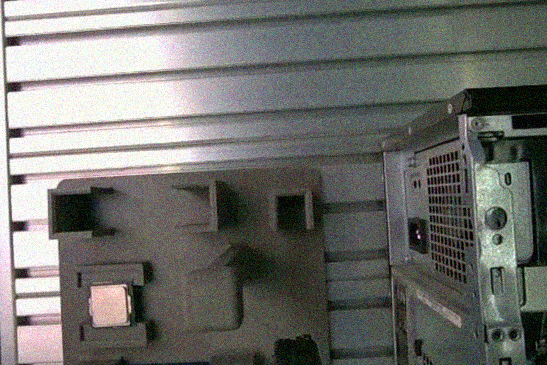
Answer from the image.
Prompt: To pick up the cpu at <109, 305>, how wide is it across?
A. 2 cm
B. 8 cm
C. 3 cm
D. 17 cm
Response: C

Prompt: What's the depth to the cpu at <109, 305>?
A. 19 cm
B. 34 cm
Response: B

